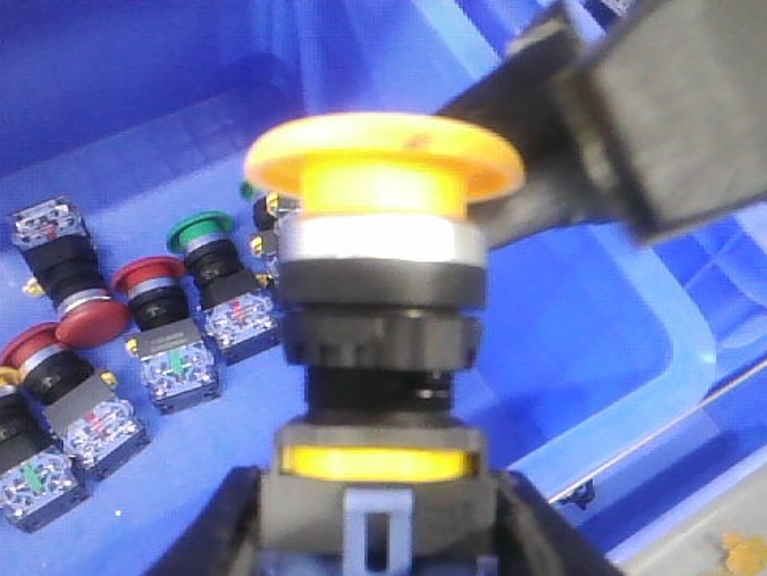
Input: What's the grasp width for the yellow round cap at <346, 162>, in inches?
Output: 0.4 in
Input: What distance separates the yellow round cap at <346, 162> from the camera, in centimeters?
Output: 8.7 cm
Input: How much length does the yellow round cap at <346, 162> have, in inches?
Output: 1.3 in
